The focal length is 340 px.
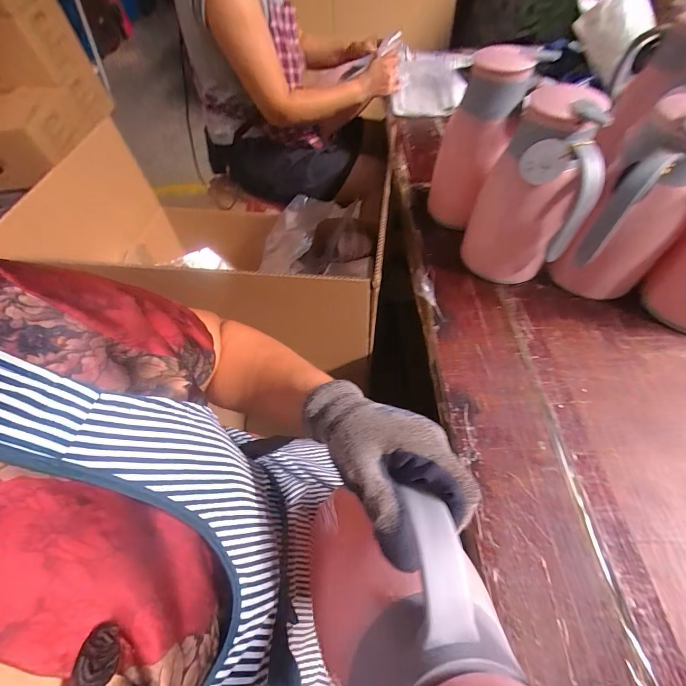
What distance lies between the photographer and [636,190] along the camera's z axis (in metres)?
0.387

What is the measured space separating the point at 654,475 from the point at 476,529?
0.227 meters

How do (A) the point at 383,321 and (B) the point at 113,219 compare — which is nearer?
(B) the point at 113,219

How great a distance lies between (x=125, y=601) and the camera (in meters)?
0.151

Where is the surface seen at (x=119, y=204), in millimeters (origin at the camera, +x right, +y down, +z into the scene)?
(-714, -442, 1085)

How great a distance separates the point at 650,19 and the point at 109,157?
4.409ft

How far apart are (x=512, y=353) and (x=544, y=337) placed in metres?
0.060

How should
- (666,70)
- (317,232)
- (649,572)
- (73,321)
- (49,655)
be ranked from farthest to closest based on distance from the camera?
(317,232) → (666,70) → (649,572) → (73,321) → (49,655)

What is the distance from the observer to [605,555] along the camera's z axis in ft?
1.198

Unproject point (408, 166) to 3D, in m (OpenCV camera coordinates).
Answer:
(0.157, -0.424, 0.818)

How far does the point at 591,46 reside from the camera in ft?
2.577

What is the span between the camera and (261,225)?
1.031 metres

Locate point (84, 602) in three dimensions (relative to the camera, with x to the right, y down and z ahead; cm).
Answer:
(-10.8, 10.9, 14.2)

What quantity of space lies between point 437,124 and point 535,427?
0.912 metres

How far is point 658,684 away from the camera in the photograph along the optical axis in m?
0.311

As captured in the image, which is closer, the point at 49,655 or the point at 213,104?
the point at 49,655

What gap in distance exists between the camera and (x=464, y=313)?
0.551m

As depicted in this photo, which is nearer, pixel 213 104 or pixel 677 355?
pixel 677 355

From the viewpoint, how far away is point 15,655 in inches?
5.11

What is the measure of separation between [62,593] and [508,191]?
0.587 meters

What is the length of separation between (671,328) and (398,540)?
0.581m

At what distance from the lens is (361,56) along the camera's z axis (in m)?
1.024

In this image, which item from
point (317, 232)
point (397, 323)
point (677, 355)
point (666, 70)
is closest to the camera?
point (677, 355)
